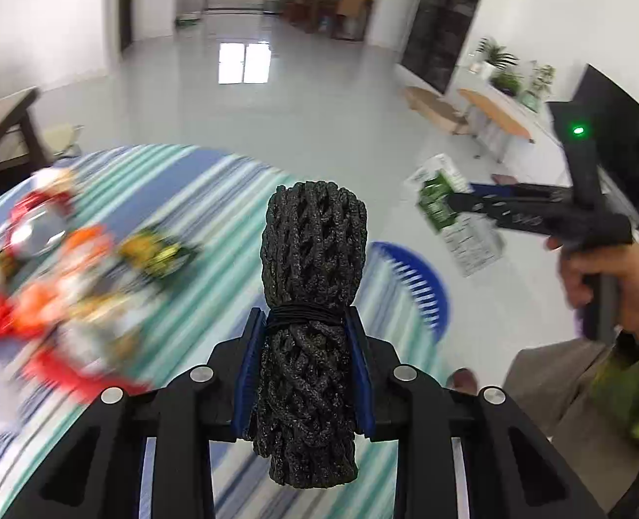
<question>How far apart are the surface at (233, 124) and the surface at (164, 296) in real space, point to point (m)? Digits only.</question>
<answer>1.34</answer>
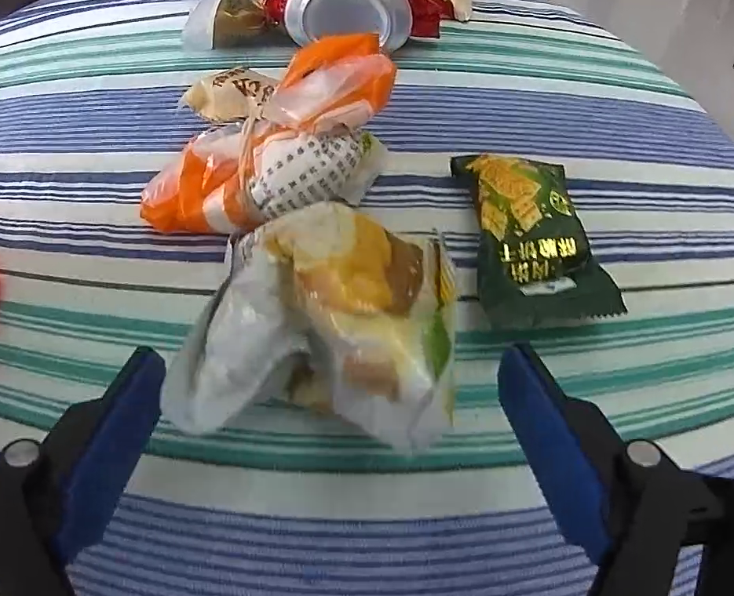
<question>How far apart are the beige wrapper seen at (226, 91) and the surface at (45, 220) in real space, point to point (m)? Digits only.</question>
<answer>0.10</answer>
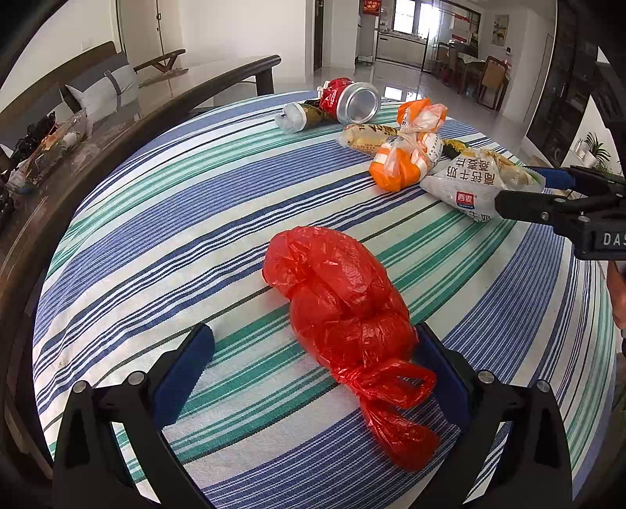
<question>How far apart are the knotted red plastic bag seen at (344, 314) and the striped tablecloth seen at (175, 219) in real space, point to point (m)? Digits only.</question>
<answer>0.15</answer>
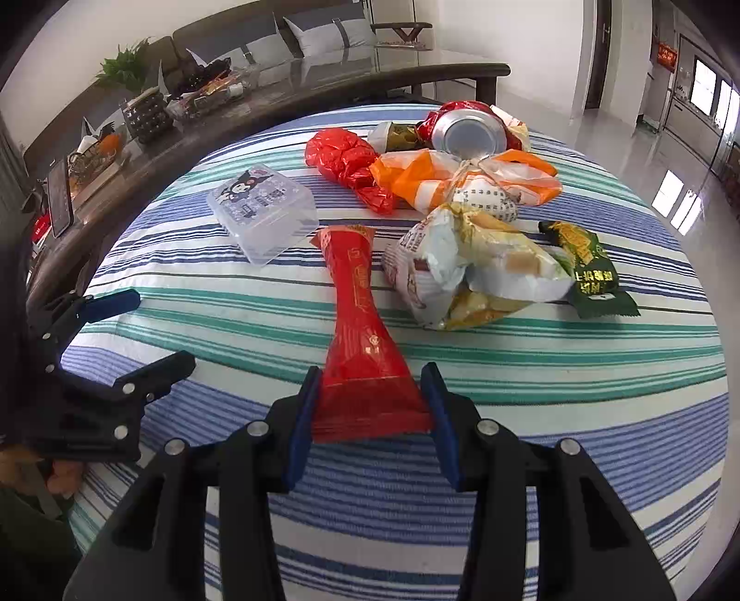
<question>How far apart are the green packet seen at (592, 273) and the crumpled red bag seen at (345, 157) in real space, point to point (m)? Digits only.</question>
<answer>0.20</answer>
